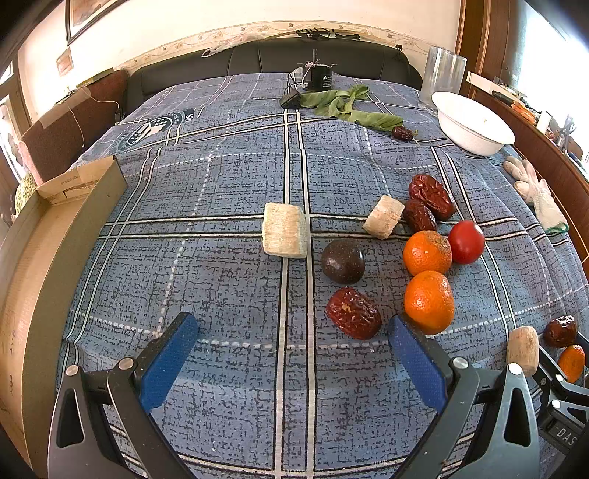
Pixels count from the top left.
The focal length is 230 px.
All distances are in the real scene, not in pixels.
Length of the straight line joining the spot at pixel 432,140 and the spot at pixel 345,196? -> roughly 0.198 metres
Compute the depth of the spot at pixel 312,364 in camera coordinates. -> roughly 0.100 metres
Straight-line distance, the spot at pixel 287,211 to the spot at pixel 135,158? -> roughly 0.215 metres
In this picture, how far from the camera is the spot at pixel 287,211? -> roughly 0.121 metres
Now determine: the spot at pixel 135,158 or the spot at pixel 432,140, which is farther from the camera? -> the spot at pixel 432,140
